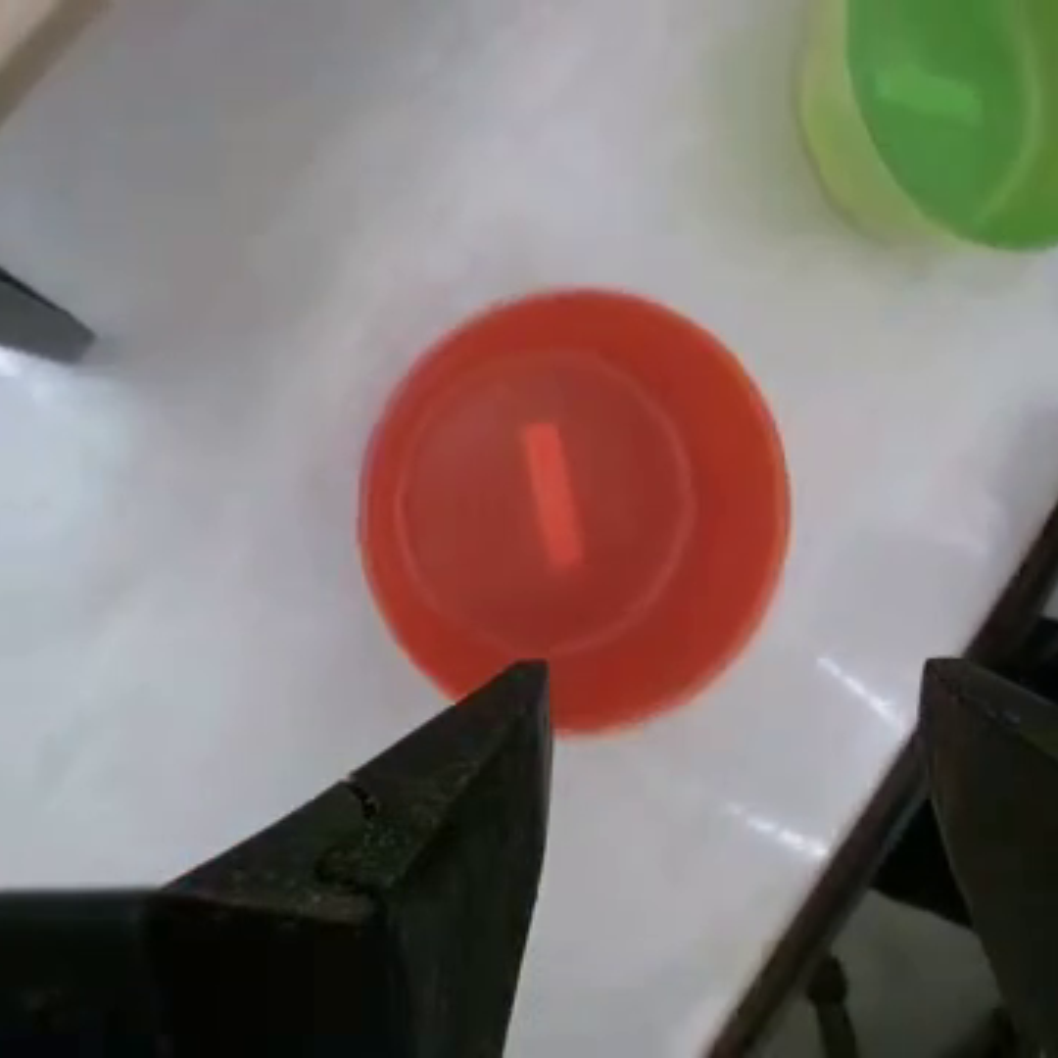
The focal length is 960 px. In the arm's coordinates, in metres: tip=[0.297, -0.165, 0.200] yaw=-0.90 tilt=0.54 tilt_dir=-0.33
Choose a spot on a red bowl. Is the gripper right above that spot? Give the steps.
Red bowl: pixel (574, 506)
Spot straight below the gripper: (393, 561)
Offset right in the image: about 0.058 m
Offset up in the image: about 0.015 m
Image right, in the arm's axes = (cos(yaw), sin(yaw)) = (cos(-0.90), sin(-0.90)) = (0.622, -0.783)
Image up, in the arm's axes = (-sin(yaw), cos(yaw)) = (0.783, 0.622)
Move = offset right * image right + offset up * image up = 0.058 * (0.622, -0.783) + 0.015 * (0.783, 0.622) = (0.048, -0.036) m
New position = tip + move = (0.297, -0.165) + (0.048, -0.036) = (0.345, -0.201) m
Length of the move = sqrt(0.048^2 + (-0.036)^2) = 0.060 m
Lined up (within 0.02 m)? 0.060 >= 0.02, so no
